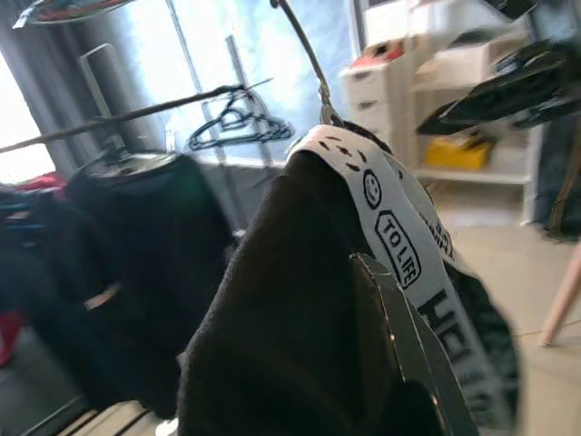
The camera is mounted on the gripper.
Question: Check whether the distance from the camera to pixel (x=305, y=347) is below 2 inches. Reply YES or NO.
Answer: NO

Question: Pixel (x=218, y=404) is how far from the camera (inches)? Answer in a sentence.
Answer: Pixel (x=218, y=404) lies at roughly 3.1 inches from the camera.

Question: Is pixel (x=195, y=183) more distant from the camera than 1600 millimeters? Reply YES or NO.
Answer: NO

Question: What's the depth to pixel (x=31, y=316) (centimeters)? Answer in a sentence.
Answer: The camera sees pixel (x=31, y=316) at a depth of 79.0 centimeters.

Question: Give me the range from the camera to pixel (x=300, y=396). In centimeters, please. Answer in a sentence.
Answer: The distance between the lens and pixel (x=300, y=396) is 8.4 centimeters.

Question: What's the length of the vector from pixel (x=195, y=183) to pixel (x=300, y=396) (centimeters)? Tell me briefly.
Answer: Straight-line distance, pixel (x=195, y=183) to pixel (x=300, y=396): 79.3 centimeters.

